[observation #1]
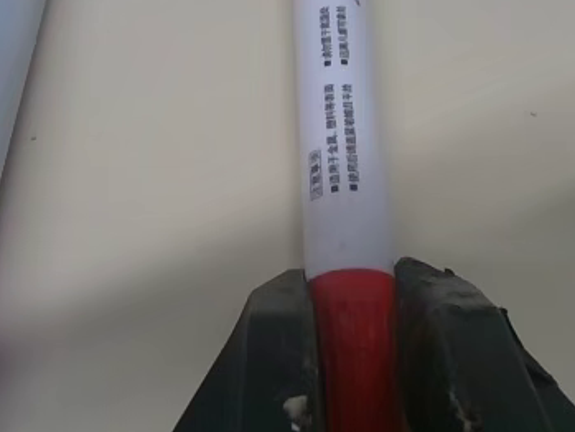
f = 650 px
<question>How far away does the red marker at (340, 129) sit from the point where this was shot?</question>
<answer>About 10.8 centimetres.</answer>
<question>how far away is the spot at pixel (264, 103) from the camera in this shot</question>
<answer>About 12.6 centimetres.</answer>
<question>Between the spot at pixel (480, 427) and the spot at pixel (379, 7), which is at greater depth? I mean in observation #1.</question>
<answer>The spot at pixel (379, 7).</answer>
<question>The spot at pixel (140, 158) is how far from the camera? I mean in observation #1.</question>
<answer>About 12.3 centimetres.</answer>
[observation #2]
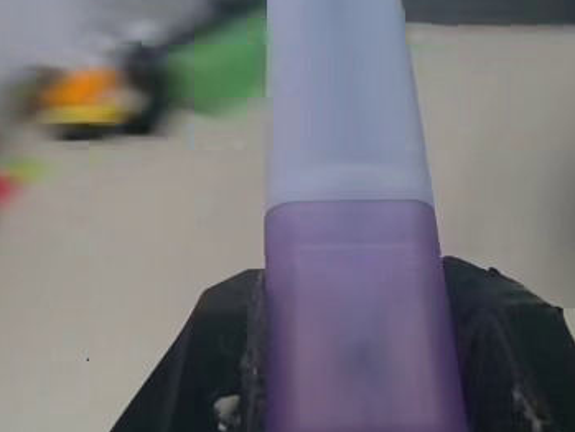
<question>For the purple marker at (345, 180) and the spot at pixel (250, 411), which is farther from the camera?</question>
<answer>The purple marker at (345, 180).</answer>
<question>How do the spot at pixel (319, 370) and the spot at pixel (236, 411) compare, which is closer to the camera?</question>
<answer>The spot at pixel (236, 411).</answer>
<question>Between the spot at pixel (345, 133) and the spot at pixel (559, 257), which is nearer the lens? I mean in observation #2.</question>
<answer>The spot at pixel (345, 133).</answer>
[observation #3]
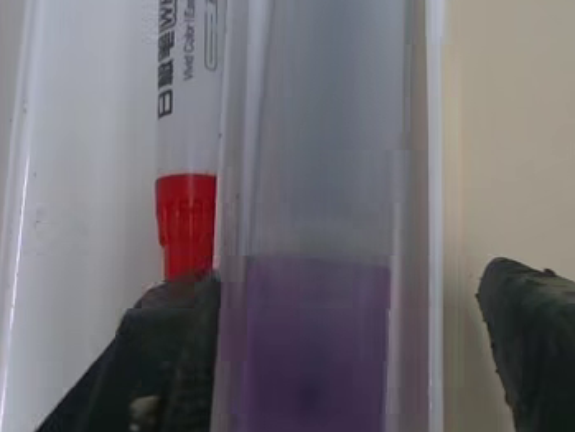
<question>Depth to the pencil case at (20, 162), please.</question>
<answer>About 13.0 centimetres.</answer>
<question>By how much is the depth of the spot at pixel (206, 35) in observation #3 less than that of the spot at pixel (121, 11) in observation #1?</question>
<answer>2.7 centimetres.</answer>
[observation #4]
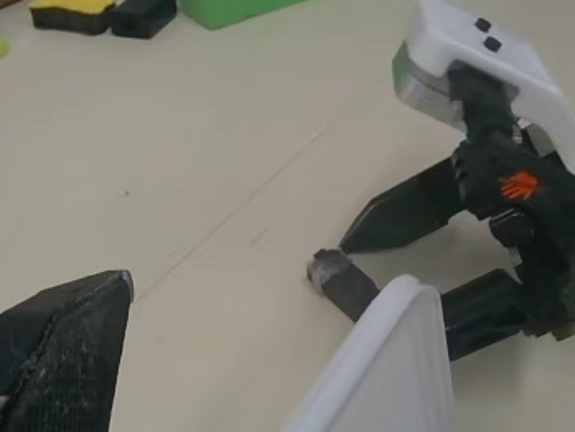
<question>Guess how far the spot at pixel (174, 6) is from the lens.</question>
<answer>About 63.7 centimetres.</answer>
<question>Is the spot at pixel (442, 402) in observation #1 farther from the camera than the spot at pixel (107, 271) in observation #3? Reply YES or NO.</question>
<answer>NO.</answer>
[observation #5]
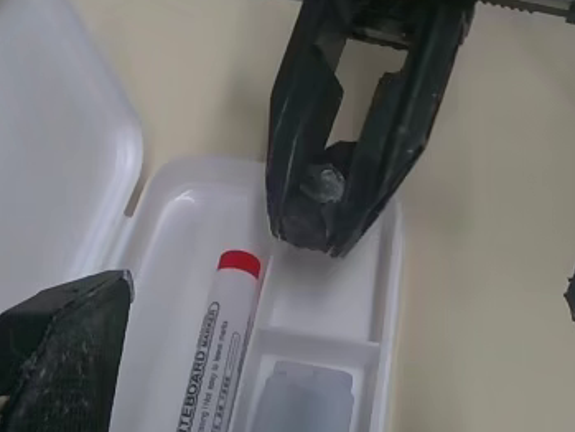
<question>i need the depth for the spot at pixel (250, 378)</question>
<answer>About 21.1 centimetres.</answer>
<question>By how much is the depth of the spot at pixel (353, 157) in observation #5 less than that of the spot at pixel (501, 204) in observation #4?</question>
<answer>5.1 centimetres.</answer>
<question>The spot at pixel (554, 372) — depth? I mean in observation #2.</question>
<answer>About 6.8 centimetres.</answer>
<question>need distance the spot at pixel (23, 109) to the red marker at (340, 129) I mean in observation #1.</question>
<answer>About 6.7 centimetres.</answer>
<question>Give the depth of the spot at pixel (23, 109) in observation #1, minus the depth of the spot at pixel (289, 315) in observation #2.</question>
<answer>4.1 centimetres.</answer>
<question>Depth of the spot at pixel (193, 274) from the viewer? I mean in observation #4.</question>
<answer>About 35.0 centimetres.</answer>
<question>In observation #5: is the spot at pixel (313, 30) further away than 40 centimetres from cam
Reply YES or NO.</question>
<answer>NO.</answer>
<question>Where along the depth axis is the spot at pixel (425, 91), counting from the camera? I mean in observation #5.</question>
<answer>About 16.5 centimetres.</answer>
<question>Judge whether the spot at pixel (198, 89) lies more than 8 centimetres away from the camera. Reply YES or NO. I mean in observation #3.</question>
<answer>YES.</answer>
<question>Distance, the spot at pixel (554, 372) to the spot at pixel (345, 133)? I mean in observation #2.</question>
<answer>About 5.4 centimetres.</answer>
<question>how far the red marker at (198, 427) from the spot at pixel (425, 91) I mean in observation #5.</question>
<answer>About 11.3 centimetres.</answer>
